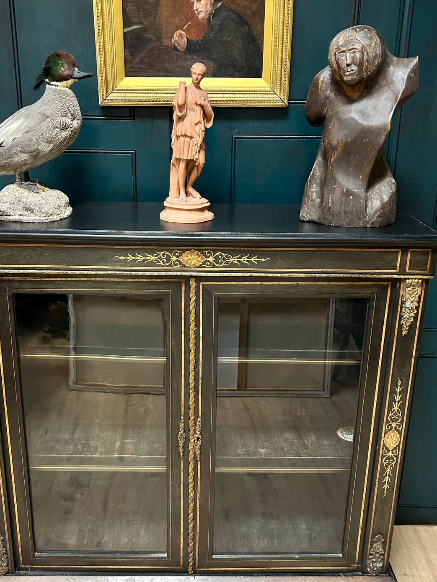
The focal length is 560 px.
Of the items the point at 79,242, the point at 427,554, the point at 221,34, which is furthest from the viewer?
the point at 427,554

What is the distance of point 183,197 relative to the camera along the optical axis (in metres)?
1.78

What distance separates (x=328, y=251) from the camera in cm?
168

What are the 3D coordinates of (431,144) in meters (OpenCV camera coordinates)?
(0.79, -0.55, 2.13)

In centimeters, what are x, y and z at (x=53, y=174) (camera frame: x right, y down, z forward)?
(-63, -45, 213)

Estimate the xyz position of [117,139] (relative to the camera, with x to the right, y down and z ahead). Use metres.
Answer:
(-0.38, -0.57, 2.10)

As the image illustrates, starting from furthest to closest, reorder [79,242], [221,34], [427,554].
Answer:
[427,554], [221,34], [79,242]

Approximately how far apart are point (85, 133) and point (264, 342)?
1.03 m

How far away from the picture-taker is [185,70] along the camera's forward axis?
2.02m

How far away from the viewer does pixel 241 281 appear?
1.72 meters

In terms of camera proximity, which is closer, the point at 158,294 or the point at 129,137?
the point at 158,294

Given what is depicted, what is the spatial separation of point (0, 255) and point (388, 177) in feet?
3.98

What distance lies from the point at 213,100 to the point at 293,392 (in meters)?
1.07

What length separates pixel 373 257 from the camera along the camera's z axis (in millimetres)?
1683

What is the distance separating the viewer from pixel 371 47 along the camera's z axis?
5.33ft

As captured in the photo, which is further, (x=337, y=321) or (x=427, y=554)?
(x=427, y=554)

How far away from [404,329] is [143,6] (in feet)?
4.61

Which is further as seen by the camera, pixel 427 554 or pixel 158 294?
pixel 427 554

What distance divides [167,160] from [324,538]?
148 cm

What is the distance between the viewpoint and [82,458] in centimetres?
197

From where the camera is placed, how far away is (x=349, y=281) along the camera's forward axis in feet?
5.67

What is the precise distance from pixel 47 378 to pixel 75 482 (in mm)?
415

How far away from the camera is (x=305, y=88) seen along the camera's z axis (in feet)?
6.75
